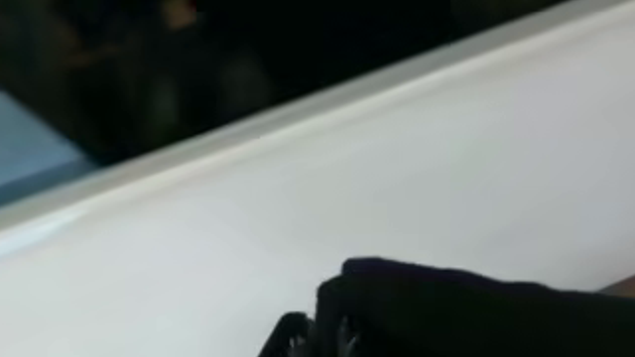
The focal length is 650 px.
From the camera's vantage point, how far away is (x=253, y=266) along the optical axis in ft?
2.35

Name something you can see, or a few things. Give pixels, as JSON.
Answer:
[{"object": "plain white band", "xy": [584, 116]}]

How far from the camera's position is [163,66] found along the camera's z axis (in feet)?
2.10

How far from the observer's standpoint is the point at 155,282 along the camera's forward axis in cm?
70.2

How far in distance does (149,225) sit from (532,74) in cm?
43.0

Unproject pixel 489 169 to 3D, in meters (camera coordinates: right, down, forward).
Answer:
(0.191, -0.011, 0.718)

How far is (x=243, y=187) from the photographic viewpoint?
0.67 m

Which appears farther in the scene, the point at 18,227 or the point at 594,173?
the point at 594,173

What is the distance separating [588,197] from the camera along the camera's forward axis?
764 mm

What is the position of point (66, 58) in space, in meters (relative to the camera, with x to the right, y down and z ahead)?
(-0.242, -0.116, 0.616)

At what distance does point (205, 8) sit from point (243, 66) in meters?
0.07

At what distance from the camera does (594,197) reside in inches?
30.17

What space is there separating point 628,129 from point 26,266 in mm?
670

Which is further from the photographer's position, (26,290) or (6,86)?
(26,290)

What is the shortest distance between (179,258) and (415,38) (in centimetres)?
34.3

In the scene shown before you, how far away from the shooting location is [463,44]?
2.226 ft

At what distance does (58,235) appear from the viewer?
65.7cm

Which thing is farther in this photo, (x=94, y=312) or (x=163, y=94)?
(x=94, y=312)
